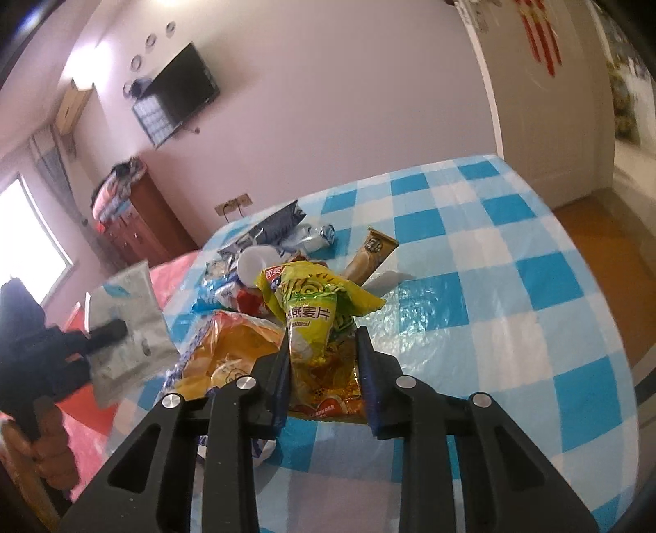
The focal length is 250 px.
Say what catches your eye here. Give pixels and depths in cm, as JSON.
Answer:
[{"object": "yellow snack bag", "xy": [316, 312], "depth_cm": 10.6}]

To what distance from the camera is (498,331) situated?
0.15 metres

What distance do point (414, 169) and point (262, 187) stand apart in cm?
139.3

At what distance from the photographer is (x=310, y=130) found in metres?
1.25

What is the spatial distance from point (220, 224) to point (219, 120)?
34.08 inches

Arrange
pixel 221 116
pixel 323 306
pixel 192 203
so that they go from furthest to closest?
pixel 192 203 > pixel 221 116 > pixel 323 306

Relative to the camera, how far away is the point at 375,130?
1.18 meters

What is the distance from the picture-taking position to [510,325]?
0.498 feet

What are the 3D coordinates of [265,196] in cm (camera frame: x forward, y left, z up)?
(162.8, 45.1, 51.0)

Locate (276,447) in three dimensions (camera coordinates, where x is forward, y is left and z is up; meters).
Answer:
(0.156, 0.042, -0.135)

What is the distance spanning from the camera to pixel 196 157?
4.801ft

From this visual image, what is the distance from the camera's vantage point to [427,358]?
0.17m

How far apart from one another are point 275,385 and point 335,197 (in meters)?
0.38

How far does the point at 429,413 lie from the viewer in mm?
60

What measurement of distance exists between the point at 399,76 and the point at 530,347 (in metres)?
1.31

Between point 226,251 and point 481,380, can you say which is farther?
point 226,251

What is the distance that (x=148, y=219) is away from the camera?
1.62 meters

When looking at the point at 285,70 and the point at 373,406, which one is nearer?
the point at 373,406
